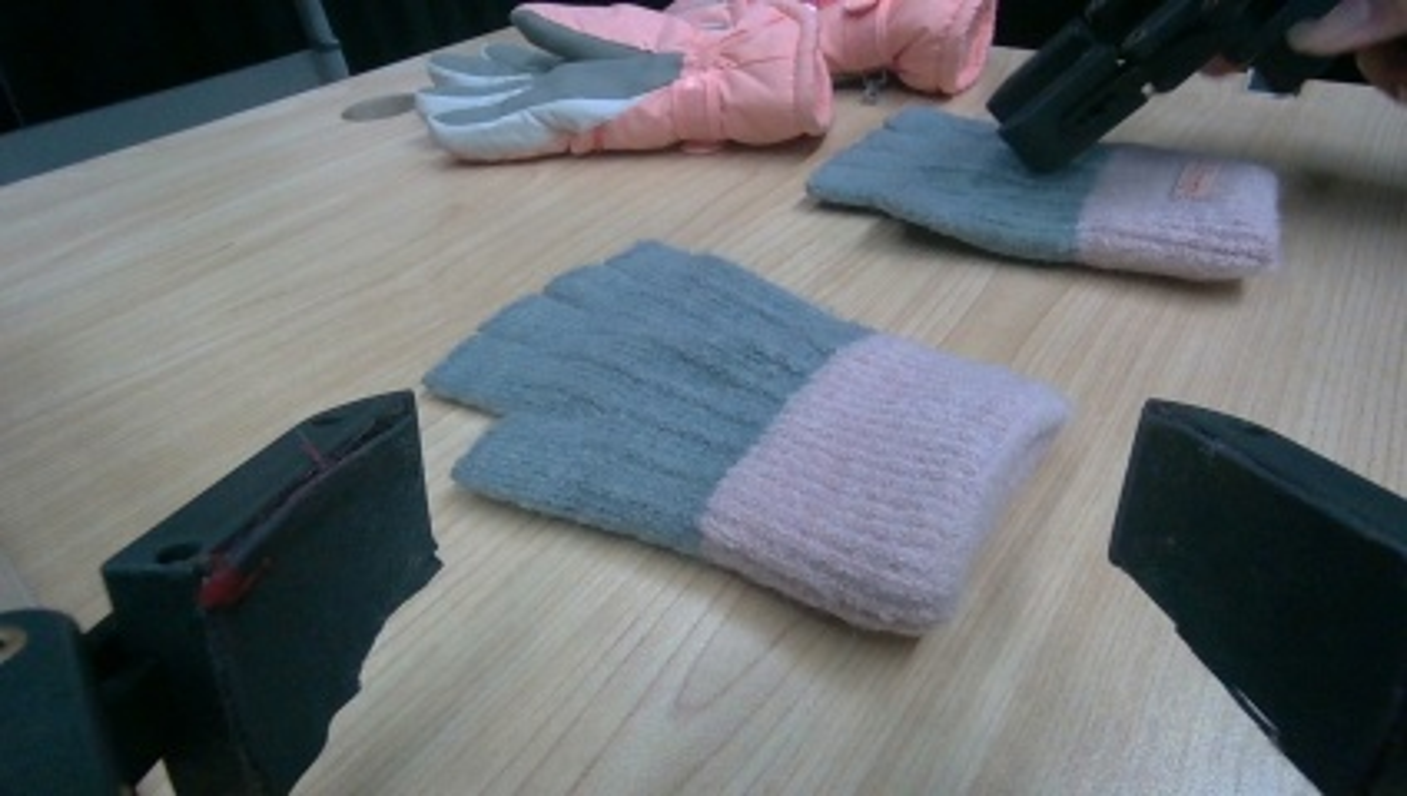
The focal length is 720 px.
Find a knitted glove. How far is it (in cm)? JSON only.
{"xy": [1149, 210], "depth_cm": 23.3}
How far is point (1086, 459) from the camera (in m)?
0.172
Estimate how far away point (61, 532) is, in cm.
17.8
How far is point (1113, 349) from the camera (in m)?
0.203
